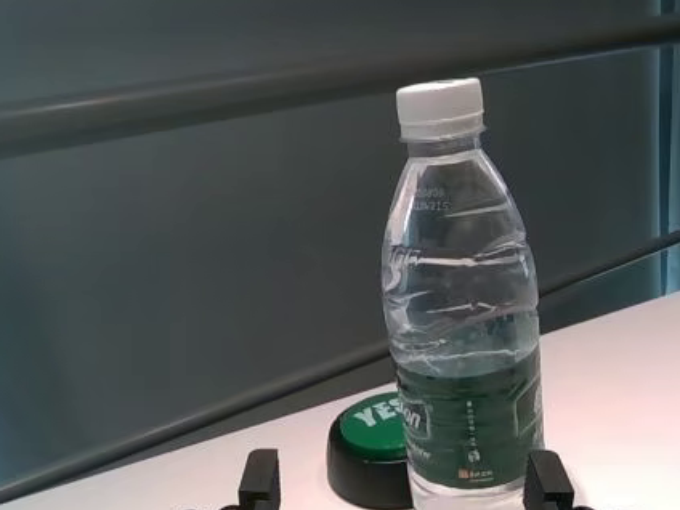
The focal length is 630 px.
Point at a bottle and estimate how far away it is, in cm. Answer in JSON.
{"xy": [459, 270], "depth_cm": 23.0}
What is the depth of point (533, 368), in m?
0.253
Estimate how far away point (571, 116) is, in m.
1.126
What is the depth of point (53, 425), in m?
0.834
